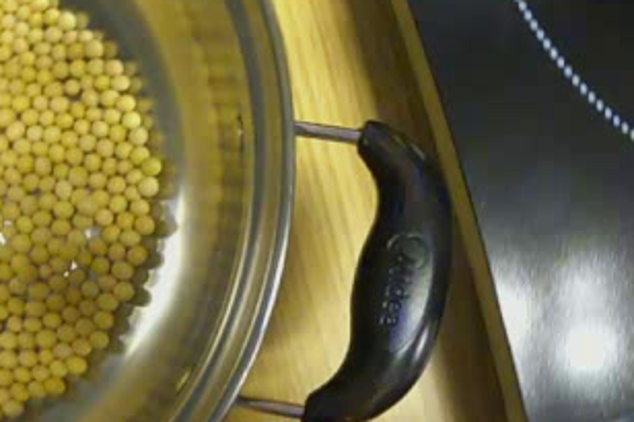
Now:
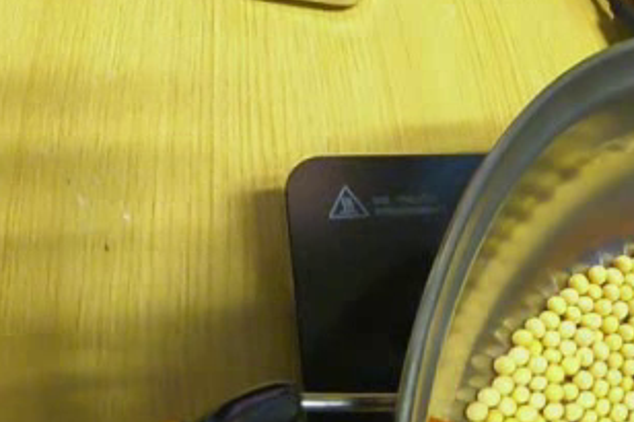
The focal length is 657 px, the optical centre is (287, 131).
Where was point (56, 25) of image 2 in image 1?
out of view
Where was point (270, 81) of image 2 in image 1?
out of view
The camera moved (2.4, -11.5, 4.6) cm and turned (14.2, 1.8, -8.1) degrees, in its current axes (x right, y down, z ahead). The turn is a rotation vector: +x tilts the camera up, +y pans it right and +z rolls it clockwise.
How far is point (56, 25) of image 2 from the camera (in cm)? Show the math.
In image 1: out of view, so can't triangulate
Estimated depth ≈ 31.0 cm
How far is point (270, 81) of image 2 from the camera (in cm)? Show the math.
In image 1: out of view, so can't triangulate
Estimated depth ≈ 30.4 cm
